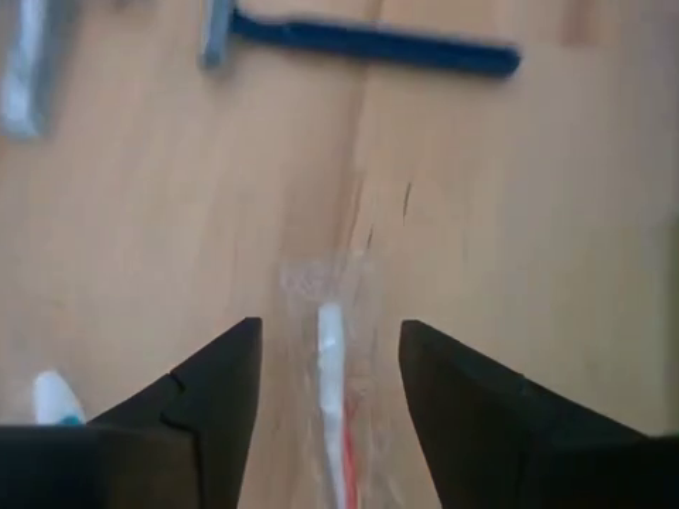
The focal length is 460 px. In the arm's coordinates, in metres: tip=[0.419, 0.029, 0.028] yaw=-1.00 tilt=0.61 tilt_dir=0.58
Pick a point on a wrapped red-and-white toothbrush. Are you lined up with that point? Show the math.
Wrapped red-and-white toothbrush: pixel (333, 373)
Where the gripper would land if lowered straight down: (331, 345)
Offset right in the picture ≈ 0.000 m
Offset up in the picture ≈ -0.009 m
Picture right, in the arm's axes = (cos(yaw), sin(yaw)) = (cos(-1.00), sin(-1.00)) = (0.540, -0.841)
Picture up, in the arm's axes = (-sin(yaw), cos(yaw)) = (0.841, 0.540)
Move = offset right × picture right + offset up × picture up = 0.000 × (0.540, -0.841) + (-0.009) × (0.841, 0.540) = (-0.008, -0.005) m
Goal = tip + move = (0.419, 0.029) + (-0.008, -0.005) = (0.411, 0.024) m
Length of the move = √((-0.008)² + (-0.005)²) = 0.009 m
Lined up (within 0.02 m)? 0.009 < 0.02, so yes
